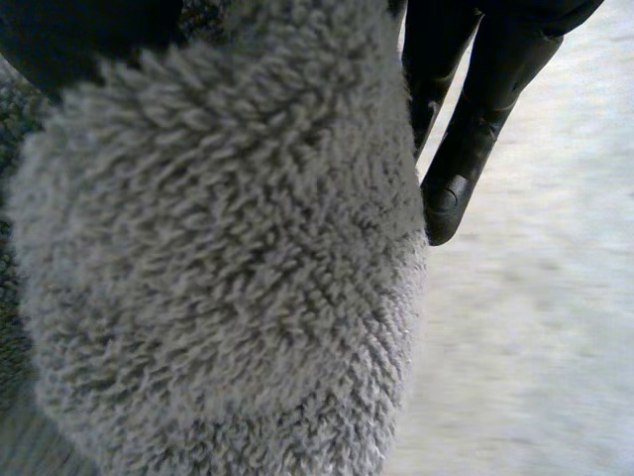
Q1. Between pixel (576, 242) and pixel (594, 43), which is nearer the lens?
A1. Pixel (576, 242).

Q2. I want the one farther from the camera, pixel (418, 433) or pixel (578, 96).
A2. Pixel (578, 96).

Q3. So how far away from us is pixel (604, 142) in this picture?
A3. 58.7cm.

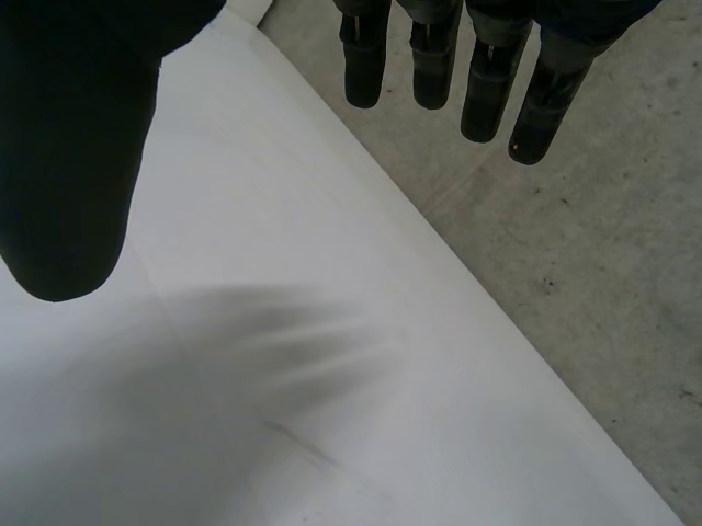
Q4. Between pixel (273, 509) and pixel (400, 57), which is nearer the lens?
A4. Pixel (273, 509).

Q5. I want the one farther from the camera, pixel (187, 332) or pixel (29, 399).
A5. Pixel (187, 332).

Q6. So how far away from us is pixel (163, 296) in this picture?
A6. 21.1cm.

